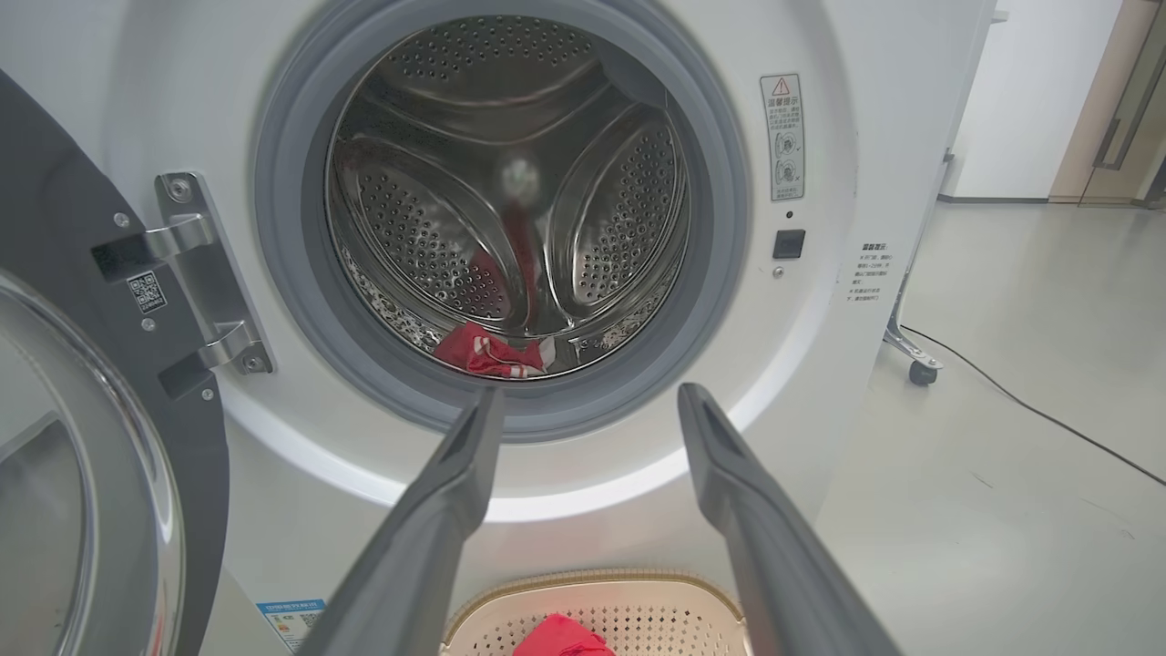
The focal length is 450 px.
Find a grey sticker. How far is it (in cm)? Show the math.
Location: (779, 85)
Endpoints: (779, 74), (790, 198)
Span in the image = sqrt((790 - 779)^2 + (198 - 74)^2) = 124 px
True span ≈ 7.6 cm
Distance = focal length * true span / span in the image = 450 * 7.6 / 124 = 27.6 cm
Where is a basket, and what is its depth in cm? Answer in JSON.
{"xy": [658, 611], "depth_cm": 42.1}
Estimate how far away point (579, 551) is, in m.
0.43
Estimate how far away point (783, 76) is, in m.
0.27
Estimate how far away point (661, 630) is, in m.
0.42
